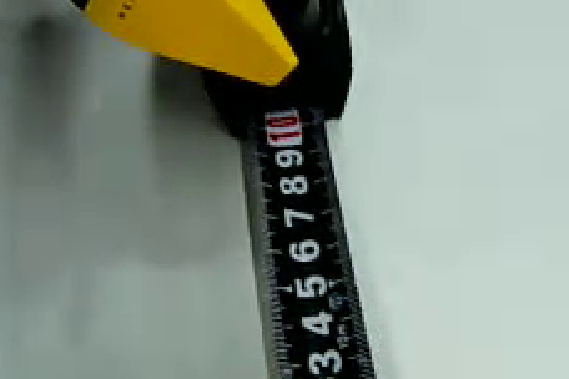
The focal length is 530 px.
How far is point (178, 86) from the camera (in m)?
0.179
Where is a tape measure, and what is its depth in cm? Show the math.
Location: (323, 360)
Edge pixels: (263, 311), (356, 291)
Apparent span = sqrt((356 - 263)^2 + (311 - 291)^2) = 95 px
Physical span: about 2.3 cm
Distance = focal length * physical span / apparent span = 530 * 2.3 / 95 = 12.8 cm
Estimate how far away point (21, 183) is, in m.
0.164
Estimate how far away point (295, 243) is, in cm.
13.1
